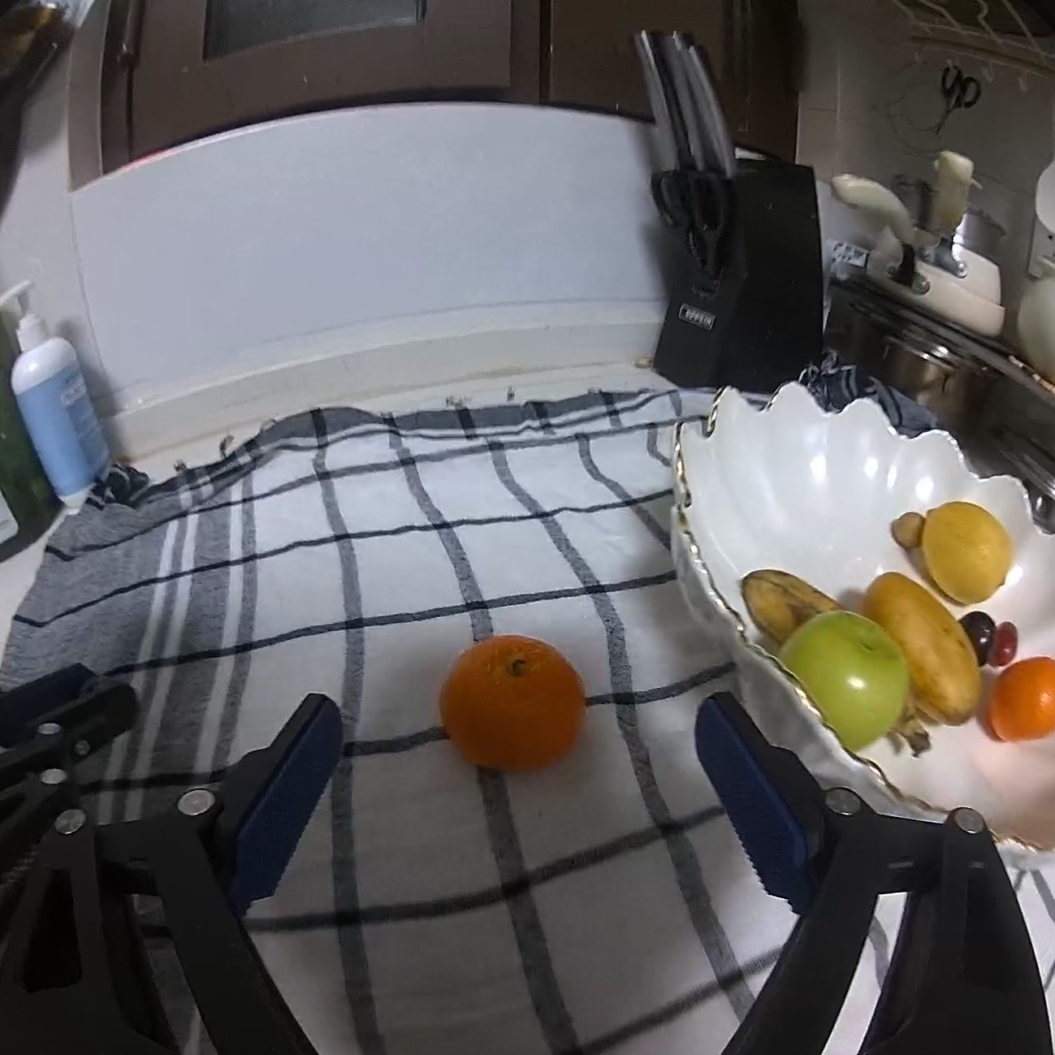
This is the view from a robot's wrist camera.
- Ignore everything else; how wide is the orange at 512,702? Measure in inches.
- 1.9 inches.
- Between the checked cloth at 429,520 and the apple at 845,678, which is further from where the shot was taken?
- The checked cloth.
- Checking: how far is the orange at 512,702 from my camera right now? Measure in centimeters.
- 14.7 centimeters.
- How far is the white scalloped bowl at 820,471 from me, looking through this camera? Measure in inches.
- 10.2 inches.
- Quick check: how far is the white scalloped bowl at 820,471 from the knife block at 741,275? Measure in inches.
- 7.4 inches.
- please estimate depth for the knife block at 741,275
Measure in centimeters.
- 32.7 centimeters.
